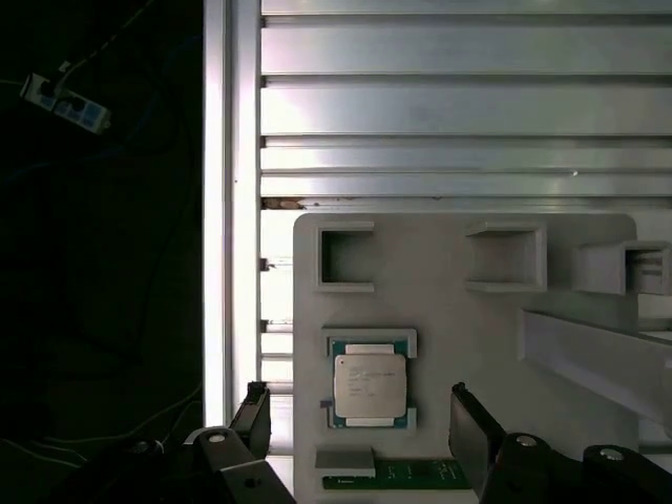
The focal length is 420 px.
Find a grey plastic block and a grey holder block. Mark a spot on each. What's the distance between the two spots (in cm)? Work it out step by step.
Grey plastic block: at (339, 273), depth ≈ 26.2 cm
Grey holder block: at (509, 249), depth ≈ 25.8 cm
Difference across the image ≈ 10.7 cm
Depth difference = 26.2 - 25.8 = 0.4 cm
Distance = sqrt(difference across the image^2 + depth difference^2) = sqrt(10.7^2 + 0.4^2) = 10.7 cm
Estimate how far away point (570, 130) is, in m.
0.27
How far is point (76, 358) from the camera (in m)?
1.10
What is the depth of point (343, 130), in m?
0.27
